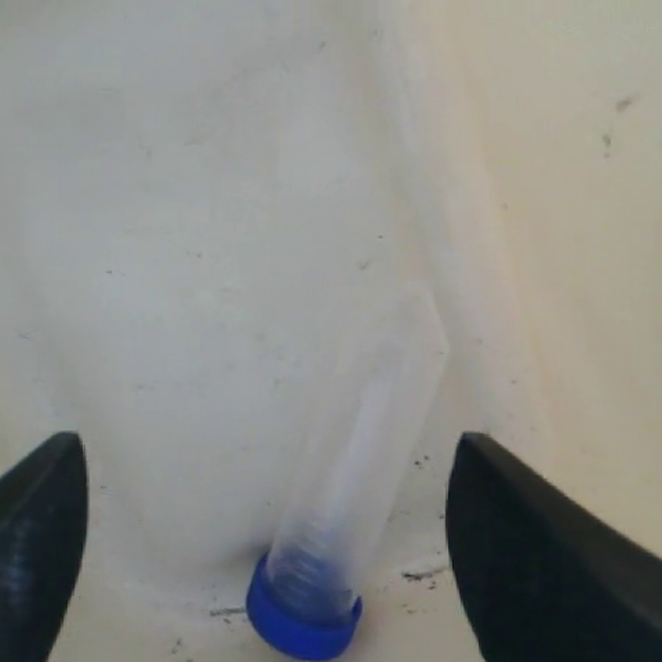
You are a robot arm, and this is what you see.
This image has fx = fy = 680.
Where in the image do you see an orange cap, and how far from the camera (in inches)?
I can't answer that: there isn't an orange cap in the photo.
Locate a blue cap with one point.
[306, 621]
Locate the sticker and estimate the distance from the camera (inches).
I don't see any sticker in this image.
